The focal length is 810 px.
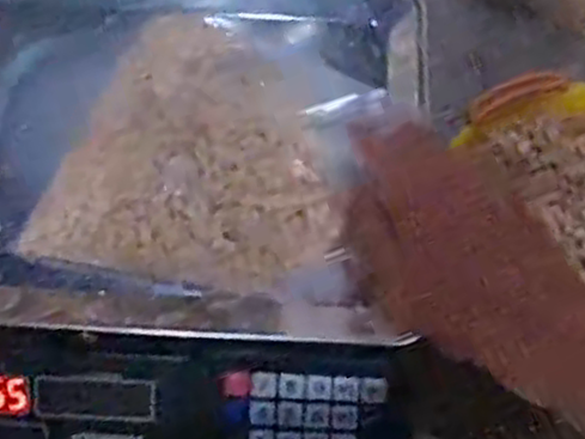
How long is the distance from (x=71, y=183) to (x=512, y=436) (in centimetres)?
29.6

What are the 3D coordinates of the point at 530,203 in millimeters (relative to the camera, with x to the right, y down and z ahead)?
(158, -12, 541)

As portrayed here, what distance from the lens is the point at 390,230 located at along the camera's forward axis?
0.508 meters

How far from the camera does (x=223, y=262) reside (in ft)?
1.554

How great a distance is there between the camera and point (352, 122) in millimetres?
503

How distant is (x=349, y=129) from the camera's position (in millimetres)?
504

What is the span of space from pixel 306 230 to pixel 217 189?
0.062 meters

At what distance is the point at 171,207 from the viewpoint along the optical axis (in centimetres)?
45.8

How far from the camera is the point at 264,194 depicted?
19.17 inches

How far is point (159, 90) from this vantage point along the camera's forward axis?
0.462 m

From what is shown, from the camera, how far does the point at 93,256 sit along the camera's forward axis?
18.17 inches

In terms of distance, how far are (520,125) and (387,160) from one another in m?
0.105

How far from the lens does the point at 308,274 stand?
19.52 inches

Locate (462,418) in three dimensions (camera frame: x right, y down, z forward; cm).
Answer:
(10.1, 11.7, 50.2)

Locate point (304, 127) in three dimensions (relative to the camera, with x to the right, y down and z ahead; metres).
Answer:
(0.007, -0.058, 0.496)
